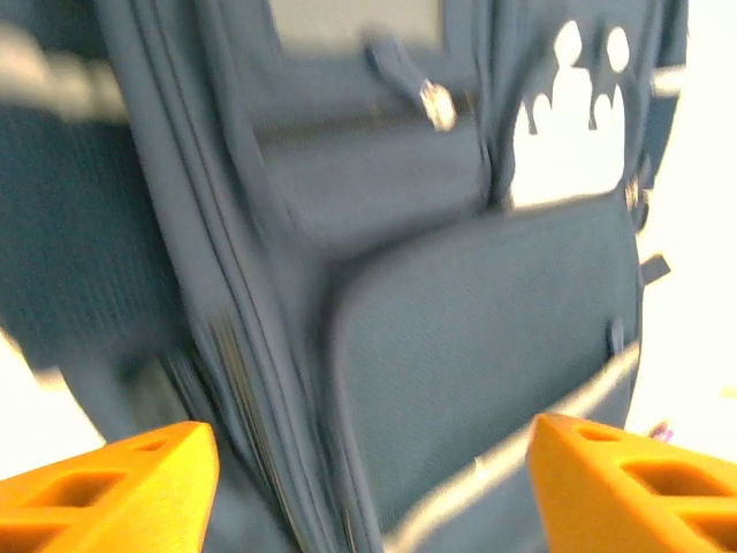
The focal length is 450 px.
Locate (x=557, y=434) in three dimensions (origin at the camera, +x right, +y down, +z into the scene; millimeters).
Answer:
(35, 29, 80)

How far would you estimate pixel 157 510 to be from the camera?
71 millimetres

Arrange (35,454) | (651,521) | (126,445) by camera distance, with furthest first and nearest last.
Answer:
(35,454) → (126,445) → (651,521)

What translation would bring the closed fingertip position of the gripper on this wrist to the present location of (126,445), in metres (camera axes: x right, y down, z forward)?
(-0.044, -0.003, -0.013)

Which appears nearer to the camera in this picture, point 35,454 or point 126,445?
point 126,445

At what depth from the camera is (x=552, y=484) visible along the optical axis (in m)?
0.083

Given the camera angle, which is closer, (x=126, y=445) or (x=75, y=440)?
(x=126, y=445)

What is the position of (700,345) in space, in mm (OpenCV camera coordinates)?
(433, 92, 570)

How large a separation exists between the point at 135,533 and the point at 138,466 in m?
0.010

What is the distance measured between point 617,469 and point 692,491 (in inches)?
0.47

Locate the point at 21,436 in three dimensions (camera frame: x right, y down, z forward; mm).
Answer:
(-126, 60, 164)

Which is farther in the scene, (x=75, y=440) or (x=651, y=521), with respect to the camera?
(x=75, y=440)

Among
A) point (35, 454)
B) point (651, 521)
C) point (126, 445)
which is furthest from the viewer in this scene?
point (35, 454)

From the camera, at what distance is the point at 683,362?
1.790 ft

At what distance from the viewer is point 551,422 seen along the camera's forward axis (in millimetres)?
85

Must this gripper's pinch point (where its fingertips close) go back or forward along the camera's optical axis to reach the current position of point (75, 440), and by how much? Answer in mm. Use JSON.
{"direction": "forward", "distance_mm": 81}

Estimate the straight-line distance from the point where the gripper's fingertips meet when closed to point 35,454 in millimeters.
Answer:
151

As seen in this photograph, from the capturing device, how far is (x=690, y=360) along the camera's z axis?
1.827ft

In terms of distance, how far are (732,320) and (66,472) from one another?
0.797 metres

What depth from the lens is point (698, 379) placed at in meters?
0.584

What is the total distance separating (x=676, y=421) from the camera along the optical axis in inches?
22.14

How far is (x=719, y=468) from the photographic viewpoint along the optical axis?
0.221ft

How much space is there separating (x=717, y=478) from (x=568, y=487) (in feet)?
0.071

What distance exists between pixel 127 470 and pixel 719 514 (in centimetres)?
8.6

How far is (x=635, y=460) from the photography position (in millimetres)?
71

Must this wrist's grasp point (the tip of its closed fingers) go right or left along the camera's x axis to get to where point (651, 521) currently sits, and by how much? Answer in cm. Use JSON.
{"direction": "right", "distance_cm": 3.5}
